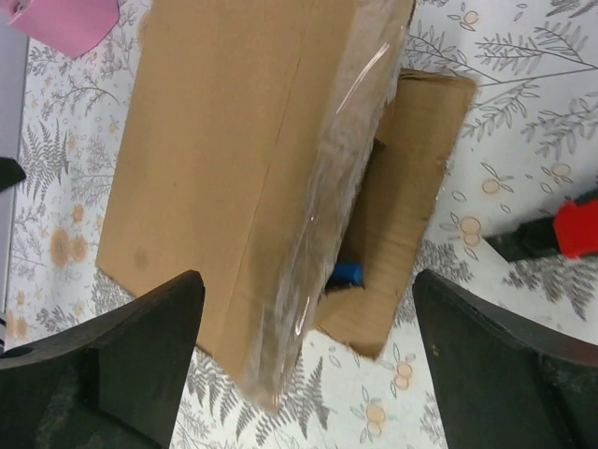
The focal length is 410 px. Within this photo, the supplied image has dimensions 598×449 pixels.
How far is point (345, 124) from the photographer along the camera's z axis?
0.156m

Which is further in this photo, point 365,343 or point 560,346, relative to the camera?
point 365,343

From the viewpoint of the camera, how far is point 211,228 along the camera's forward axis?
0.198 m

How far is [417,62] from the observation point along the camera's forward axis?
24.3 cm

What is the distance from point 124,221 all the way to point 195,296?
0.121m

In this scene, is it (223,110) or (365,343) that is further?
(365,343)

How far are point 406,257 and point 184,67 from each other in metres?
0.165

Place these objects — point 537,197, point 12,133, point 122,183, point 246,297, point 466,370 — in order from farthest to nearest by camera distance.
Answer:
1. point 12,133
2. point 122,183
3. point 537,197
4. point 246,297
5. point 466,370

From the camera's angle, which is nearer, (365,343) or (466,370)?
(466,370)

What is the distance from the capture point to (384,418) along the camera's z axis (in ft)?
0.824

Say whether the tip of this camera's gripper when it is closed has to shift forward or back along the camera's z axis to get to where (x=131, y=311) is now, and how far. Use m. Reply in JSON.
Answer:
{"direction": "back", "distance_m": 0.045}

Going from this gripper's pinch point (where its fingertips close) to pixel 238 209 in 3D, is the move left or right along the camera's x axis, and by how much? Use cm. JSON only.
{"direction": "left", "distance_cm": 3.1}

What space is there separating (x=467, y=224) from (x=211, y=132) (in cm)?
14.8

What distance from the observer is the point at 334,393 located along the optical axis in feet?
0.887

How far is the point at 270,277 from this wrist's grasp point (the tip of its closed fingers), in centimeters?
2.7

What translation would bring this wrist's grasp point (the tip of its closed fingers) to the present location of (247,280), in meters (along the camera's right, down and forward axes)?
(-0.027, 0.005, 0.032)

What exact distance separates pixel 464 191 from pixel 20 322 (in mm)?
562

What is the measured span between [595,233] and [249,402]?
0.842 ft

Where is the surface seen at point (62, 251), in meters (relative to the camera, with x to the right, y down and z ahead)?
(-0.272, 0.031, 0.468)

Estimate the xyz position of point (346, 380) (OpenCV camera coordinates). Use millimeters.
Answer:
(31, 104, 266)

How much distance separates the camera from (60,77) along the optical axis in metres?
0.475

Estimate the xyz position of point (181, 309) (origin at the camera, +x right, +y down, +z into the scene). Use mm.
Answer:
(-37, 27, 128)

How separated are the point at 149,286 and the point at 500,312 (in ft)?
0.600

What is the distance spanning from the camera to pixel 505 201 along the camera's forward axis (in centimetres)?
21.5

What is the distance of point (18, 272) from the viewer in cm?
52.8

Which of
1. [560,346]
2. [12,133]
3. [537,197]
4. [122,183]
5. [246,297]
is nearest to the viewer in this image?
[560,346]

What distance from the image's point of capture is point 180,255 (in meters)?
0.211
